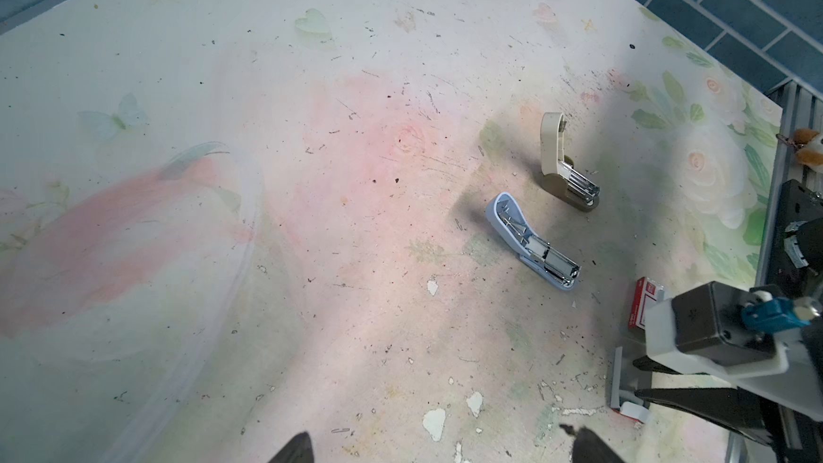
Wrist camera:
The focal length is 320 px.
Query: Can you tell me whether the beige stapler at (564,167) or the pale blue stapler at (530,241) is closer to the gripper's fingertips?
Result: the pale blue stapler
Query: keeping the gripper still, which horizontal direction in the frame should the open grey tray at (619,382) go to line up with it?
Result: left
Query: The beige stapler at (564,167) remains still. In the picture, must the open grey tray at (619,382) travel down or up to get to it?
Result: up
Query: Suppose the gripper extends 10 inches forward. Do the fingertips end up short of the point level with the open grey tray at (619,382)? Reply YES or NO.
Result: NO
